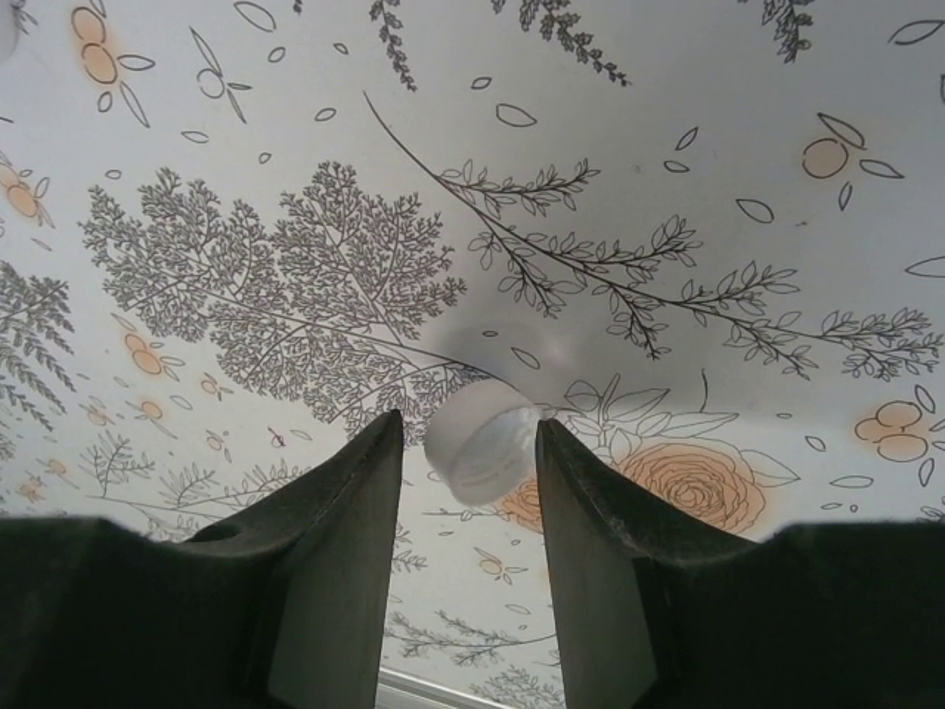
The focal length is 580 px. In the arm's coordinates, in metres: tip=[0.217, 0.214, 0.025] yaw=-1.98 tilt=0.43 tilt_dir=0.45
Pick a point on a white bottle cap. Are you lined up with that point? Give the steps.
White bottle cap: pixel (482, 443)
Going straight down, the gripper lands at: (468, 426)
Gap right in the picture: about 0.003 m
Gap up in the picture: about -0.005 m
Picture right, in the arm's axes = (cos(yaw), sin(yaw)) = (cos(-1.98), sin(-1.98)) = (-0.398, -0.917)
Picture up, in the arm's axes = (-sin(yaw), cos(yaw)) = (0.917, -0.398)
Move = gap right * picture right + gap up * picture up = 0.003 * (-0.398, -0.917) + (-0.005) * (0.917, -0.398) = (-0.006, -0.001) m
New position = tip + move = (0.217, 0.214) + (-0.006, -0.001) = (0.211, 0.213) m
Distance to move = sqrt((-0.006)^2 + (-0.001)^2) = 0.006 m
Lined up (within 0.02 m)? 0.006 < 0.02, so yes
